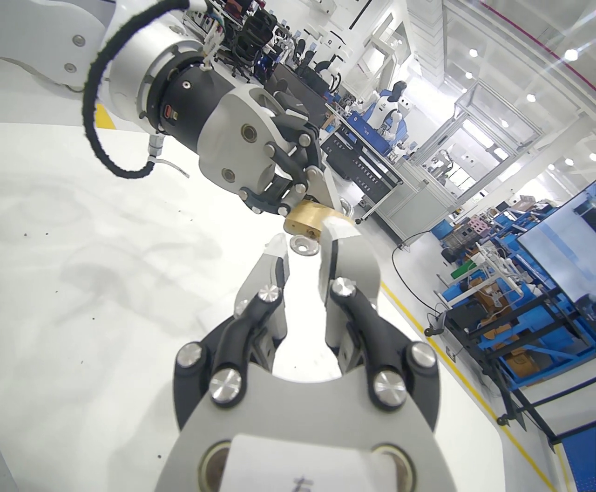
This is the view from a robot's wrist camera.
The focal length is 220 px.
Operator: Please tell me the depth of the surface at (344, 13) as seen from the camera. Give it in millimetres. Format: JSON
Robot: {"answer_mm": 5290}
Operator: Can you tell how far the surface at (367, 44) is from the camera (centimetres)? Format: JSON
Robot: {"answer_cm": 535.7}
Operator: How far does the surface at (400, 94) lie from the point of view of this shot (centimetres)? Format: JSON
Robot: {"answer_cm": 332.1}
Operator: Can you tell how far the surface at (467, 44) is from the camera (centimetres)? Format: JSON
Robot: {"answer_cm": 440.7}
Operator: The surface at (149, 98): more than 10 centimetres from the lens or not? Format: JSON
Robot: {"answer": true}
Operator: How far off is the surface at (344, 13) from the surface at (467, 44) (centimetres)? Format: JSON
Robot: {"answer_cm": 302.9}
